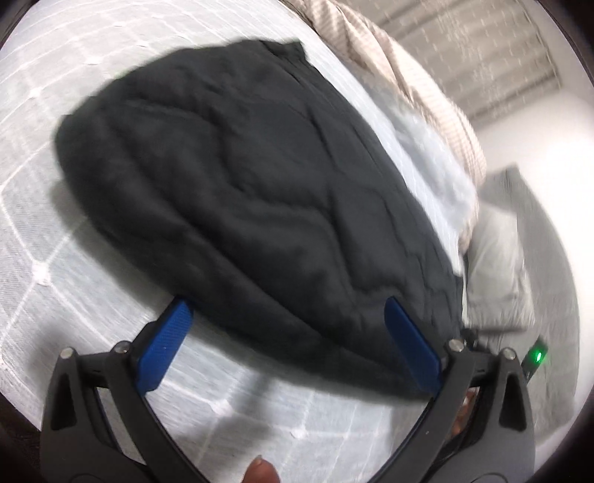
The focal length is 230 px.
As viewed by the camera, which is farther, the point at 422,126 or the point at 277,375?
the point at 422,126

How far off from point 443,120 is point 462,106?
5.322 feet

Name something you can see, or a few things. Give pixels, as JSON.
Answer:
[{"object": "bedspread", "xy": [45, 208]}]

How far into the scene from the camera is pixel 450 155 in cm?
67.2

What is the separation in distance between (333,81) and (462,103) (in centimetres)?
210.6

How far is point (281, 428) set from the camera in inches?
5.08

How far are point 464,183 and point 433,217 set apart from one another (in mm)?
316

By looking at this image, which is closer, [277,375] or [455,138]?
[277,375]

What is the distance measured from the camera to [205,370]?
114 millimetres

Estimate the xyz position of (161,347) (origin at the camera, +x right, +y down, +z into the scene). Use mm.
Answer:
(-51, 43, 75)

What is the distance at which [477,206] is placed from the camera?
0.75m

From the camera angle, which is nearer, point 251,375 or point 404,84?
point 251,375

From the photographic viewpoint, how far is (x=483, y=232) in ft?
2.62

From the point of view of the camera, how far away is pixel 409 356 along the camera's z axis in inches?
3.17

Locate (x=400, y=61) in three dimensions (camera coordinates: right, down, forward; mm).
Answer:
(397, -635, 557)

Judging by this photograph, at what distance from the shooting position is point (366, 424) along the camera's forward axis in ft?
0.62

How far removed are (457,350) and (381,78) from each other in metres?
0.82

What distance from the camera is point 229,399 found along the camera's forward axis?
11.5 centimetres
